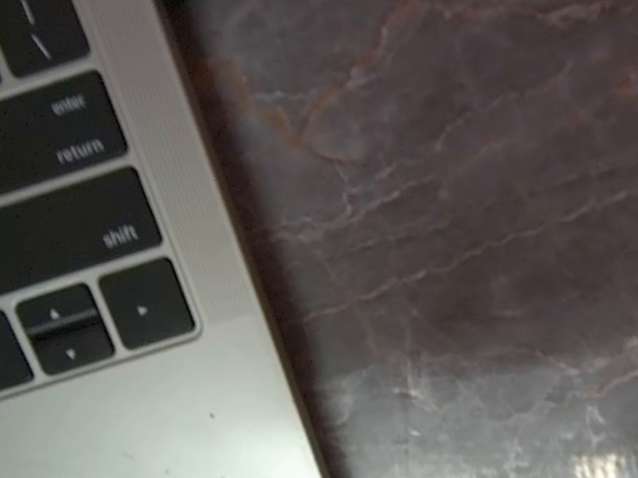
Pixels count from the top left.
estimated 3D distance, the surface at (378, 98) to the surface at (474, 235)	3.6 centimetres.
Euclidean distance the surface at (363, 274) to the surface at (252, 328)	2.7 centimetres.
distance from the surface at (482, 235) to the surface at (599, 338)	3.8 centimetres.
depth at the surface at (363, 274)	12.6 centimetres.
